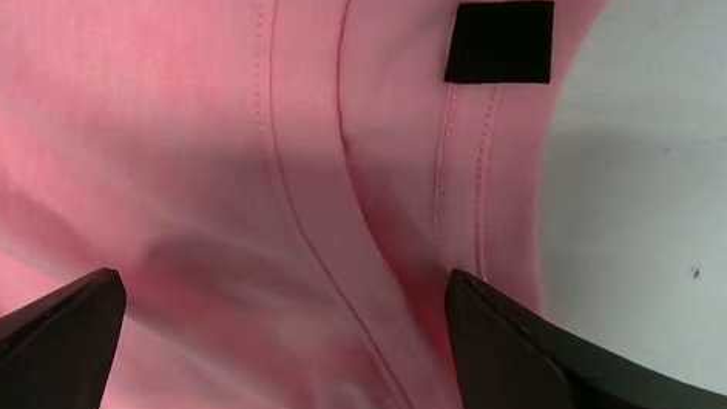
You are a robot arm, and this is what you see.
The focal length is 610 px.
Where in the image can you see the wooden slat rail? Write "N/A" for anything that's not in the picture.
N/A
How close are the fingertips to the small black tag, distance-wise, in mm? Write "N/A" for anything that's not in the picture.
74 millimetres
